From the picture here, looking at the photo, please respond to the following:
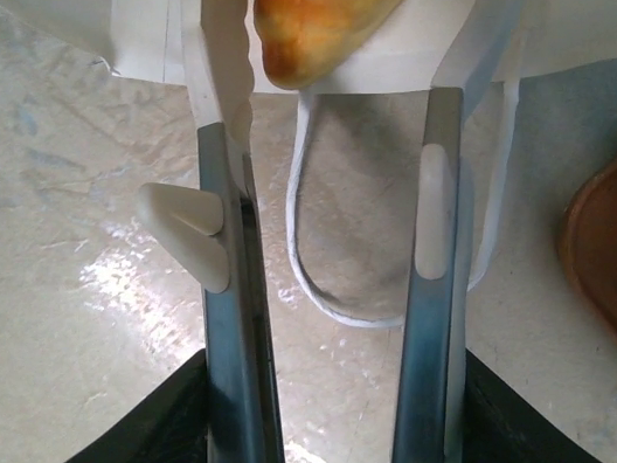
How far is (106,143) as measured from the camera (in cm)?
18.4

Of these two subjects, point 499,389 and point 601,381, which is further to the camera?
point 601,381

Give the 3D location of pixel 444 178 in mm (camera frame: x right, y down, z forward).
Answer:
(24, -9, 79)

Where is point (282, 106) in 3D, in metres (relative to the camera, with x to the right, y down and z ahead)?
(-0.010, -0.050, 0.182)

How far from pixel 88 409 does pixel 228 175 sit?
15.0cm

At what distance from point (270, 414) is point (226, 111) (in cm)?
6.1

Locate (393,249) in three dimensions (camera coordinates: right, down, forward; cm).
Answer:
(3.4, 0.7, 18.4)

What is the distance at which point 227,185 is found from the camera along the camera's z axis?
3.51 inches

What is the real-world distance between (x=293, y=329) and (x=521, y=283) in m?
0.094

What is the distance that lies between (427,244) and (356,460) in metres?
0.144

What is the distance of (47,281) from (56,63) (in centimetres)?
8.7

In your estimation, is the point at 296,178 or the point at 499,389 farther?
the point at 296,178

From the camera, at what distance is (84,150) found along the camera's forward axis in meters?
0.185

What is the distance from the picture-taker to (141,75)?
181mm

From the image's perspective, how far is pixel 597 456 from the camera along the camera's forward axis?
18.8 centimetres

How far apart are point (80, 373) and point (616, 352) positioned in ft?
0.722

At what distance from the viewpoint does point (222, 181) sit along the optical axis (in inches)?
3.51

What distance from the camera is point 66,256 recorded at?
187mm

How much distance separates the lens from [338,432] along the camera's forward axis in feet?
0.621

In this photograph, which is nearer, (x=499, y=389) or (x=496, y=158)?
(x=499, y=389)

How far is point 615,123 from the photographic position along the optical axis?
0.180m
